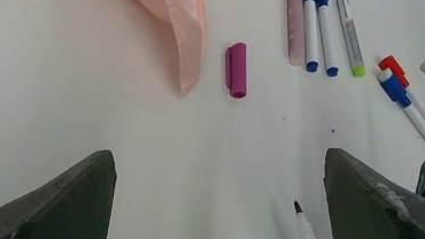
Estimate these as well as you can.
> Fingertips: closer than 20 inches to the held pen located at (308, 236)? Yes or no?
Yes.
